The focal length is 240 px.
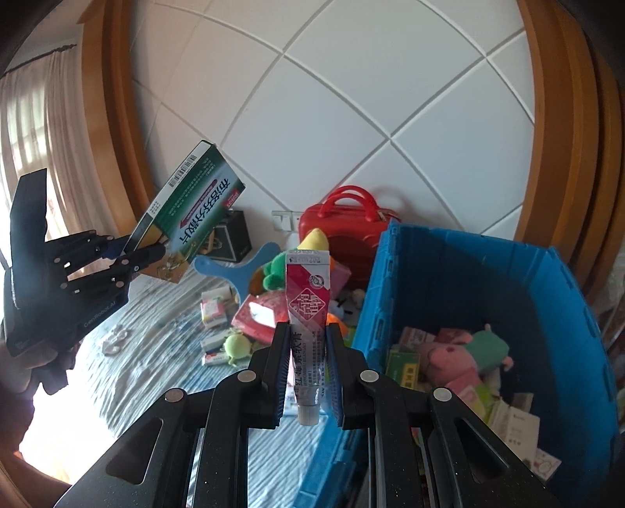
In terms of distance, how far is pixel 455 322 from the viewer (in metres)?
0.406

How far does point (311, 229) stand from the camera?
1.764ft

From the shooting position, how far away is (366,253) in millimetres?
535

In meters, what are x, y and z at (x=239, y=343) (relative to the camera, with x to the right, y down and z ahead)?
(-0.145, 0.164, 0.464)

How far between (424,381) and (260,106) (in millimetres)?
623

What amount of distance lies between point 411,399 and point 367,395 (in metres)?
0.015

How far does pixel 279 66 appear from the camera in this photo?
38.2 cm

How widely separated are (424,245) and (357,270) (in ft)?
0.702

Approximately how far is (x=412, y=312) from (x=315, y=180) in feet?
1.177

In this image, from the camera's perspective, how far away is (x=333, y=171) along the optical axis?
0.516 metres

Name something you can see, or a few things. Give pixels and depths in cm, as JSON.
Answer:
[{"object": "blue crate", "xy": [449, 274], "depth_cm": 36.8}, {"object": "tube", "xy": [306, 313], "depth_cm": 11.0}]

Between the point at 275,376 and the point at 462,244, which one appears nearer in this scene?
the point at 275,376

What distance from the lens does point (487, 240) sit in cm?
31.3

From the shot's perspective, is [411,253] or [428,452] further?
[411,253]

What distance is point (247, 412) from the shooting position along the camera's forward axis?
6.3 centimetres

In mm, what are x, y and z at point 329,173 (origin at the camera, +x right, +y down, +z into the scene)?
(44, -206, 521)

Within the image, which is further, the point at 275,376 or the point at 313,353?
the point at 313,353

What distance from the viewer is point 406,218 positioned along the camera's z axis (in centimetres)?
53.1
